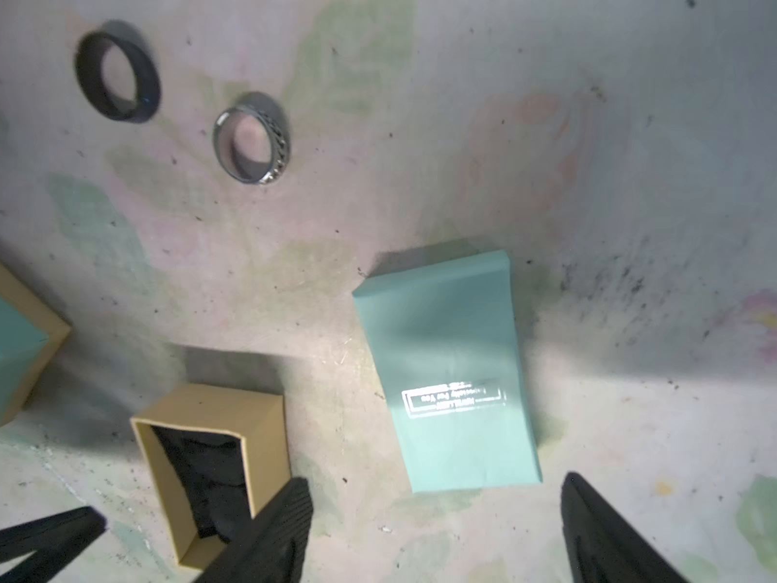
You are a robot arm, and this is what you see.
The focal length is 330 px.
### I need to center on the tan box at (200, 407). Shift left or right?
Left, I think.

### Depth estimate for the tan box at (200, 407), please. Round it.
13 cm.

